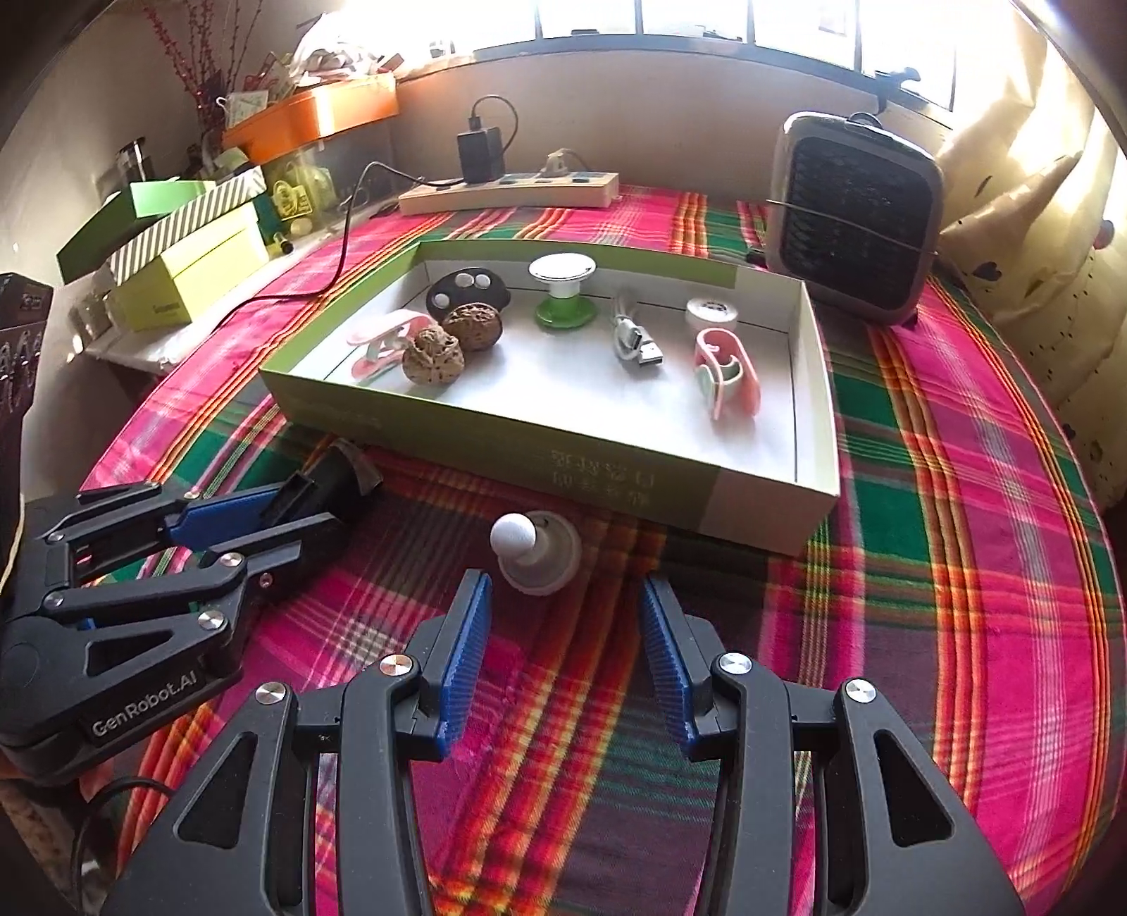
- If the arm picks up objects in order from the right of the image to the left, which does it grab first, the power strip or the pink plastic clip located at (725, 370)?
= the pink plastic clip
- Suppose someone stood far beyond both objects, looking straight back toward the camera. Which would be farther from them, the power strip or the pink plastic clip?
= the pink plastic clip
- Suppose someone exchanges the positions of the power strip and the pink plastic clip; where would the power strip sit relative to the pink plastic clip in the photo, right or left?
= right
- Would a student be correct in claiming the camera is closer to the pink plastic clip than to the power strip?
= yes
